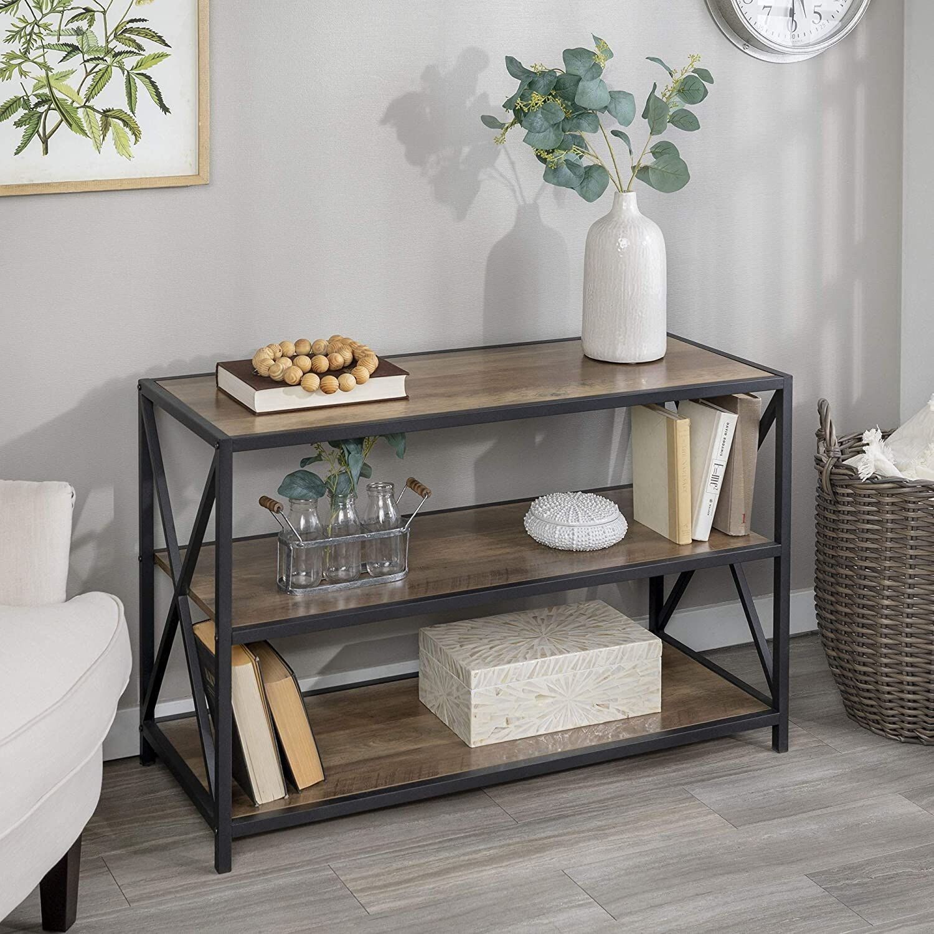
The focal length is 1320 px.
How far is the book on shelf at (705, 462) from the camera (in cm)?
243.4
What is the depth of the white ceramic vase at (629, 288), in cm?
240.0
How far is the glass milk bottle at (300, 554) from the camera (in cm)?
219.7
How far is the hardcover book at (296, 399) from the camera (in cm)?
213.7
